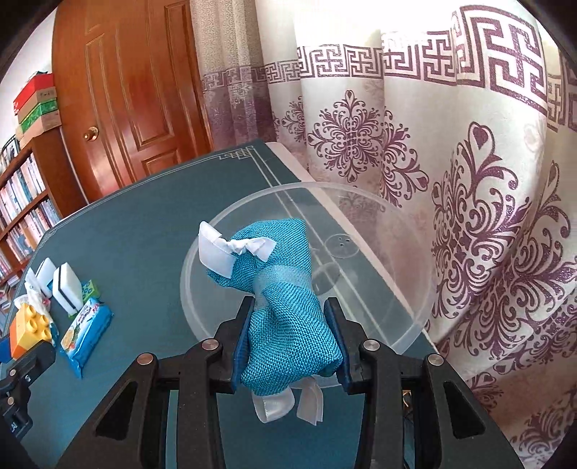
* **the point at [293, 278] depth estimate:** 105 millimetres
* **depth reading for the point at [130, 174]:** 828 millimetres
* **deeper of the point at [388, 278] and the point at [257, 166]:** the point at [257, 166]
